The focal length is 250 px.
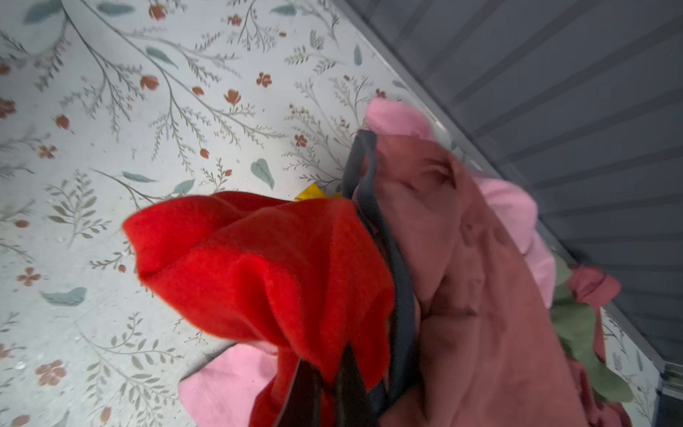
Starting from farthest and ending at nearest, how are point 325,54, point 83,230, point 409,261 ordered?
point 325,54
point 83,230
point 409,261

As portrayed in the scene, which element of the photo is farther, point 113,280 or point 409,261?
point 113,280

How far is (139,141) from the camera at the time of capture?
21.2cm

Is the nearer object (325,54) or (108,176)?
(108,176)

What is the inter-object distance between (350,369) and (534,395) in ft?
0.689

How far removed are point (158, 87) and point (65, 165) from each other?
9.8cm

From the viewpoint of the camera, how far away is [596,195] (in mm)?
338

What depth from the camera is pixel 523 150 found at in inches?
13.89

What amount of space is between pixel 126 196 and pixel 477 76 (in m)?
0.406

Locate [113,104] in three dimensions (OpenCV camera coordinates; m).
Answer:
(-0.207, -0.092, 0.209)

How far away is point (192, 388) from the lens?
7.67 inches

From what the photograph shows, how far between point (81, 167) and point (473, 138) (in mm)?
466

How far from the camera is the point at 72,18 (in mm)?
207

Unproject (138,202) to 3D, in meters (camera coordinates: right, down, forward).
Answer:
(-0.178, -0.009, 0.205)

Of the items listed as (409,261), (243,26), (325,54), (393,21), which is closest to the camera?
(409,261)

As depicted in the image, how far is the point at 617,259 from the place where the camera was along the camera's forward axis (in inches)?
15.26

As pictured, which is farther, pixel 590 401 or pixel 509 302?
pixel 590 401

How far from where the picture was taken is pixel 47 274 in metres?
0.178

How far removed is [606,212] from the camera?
346mm

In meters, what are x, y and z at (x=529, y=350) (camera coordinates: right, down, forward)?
(0.144, 0.098, 0.200)

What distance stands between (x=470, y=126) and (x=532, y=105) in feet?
0.256

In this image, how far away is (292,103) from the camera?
0.272 meters

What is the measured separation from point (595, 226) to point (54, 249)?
2.015ft
